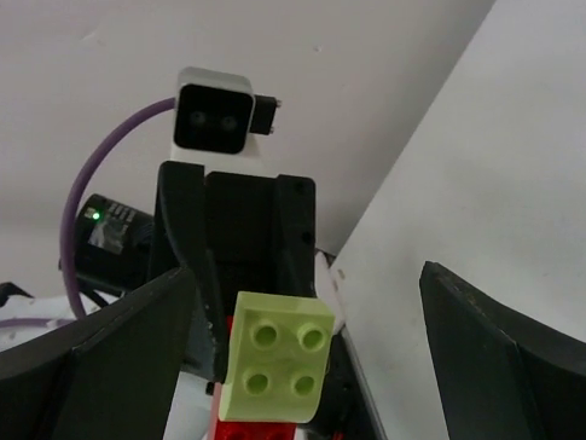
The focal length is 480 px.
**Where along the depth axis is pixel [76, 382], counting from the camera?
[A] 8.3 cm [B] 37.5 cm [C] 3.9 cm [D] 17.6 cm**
A

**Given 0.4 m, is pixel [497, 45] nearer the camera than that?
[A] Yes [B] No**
B

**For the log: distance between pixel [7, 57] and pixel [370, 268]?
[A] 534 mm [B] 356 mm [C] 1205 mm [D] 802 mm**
A

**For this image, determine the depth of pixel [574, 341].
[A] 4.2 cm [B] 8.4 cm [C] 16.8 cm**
B

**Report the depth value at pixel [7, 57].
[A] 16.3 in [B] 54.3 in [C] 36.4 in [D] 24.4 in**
D

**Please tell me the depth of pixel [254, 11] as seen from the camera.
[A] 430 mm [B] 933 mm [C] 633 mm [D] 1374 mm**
C

